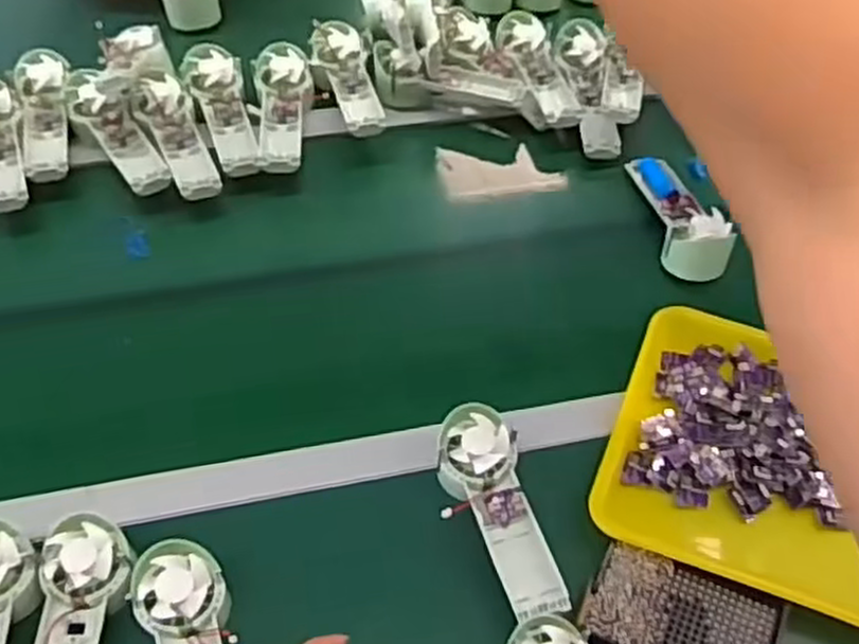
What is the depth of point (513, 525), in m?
0.609
